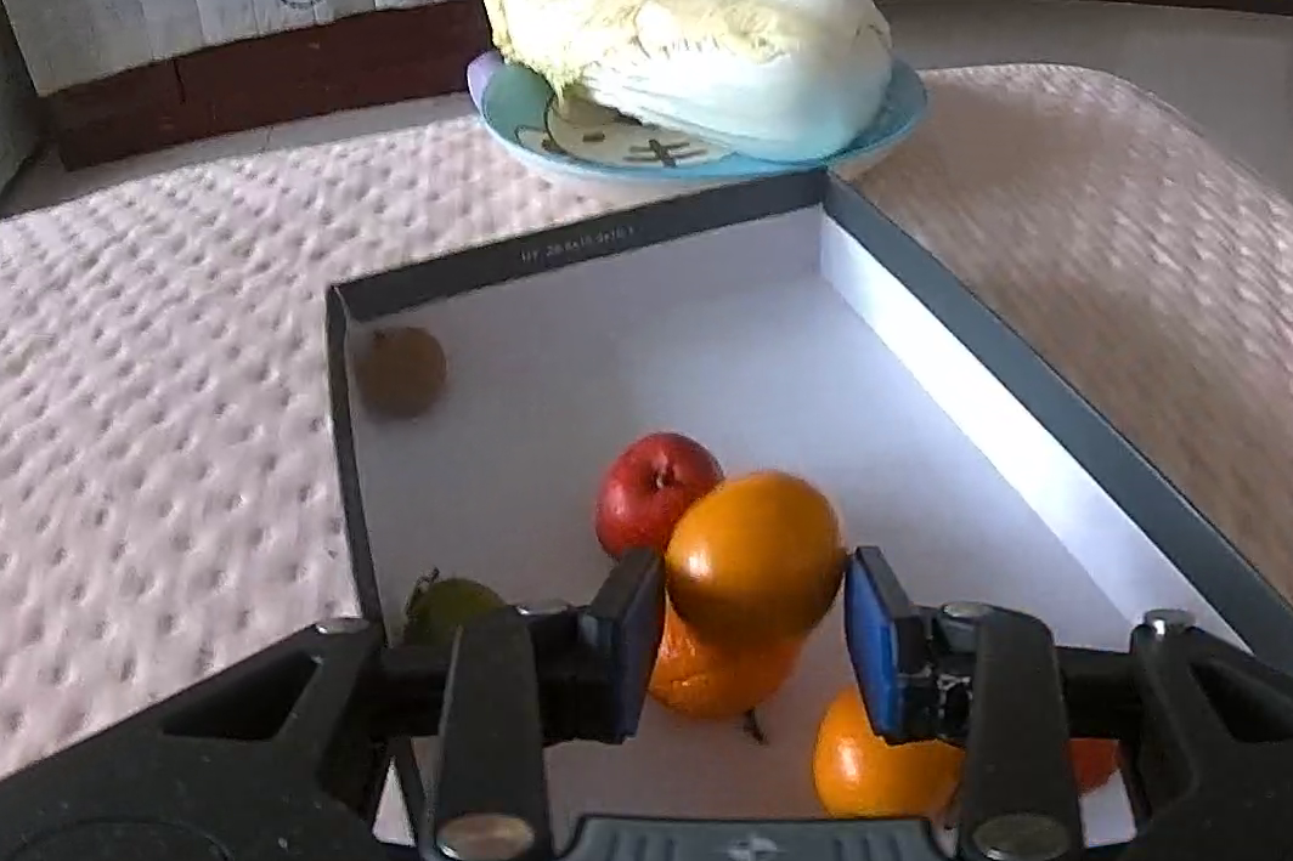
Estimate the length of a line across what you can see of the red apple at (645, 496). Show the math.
Actual span ≈ 3.4 cm
Opposite edges: (603, 549), (692, 440)
Span in the image = √((692 - 603)² + (549 - 440)²) = 141 px
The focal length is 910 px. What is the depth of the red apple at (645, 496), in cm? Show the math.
Depth = focal length · actual span / span in the image = 910 · 3.4 / 141 = 21.9 cm
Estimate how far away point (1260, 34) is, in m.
2.332
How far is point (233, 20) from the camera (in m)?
1.391
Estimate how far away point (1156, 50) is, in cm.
209.9
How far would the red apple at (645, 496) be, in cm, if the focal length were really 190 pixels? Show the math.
Depth = focal length · actual span / span in the image = 190 · 3.4 / 141 = 4.6 cm
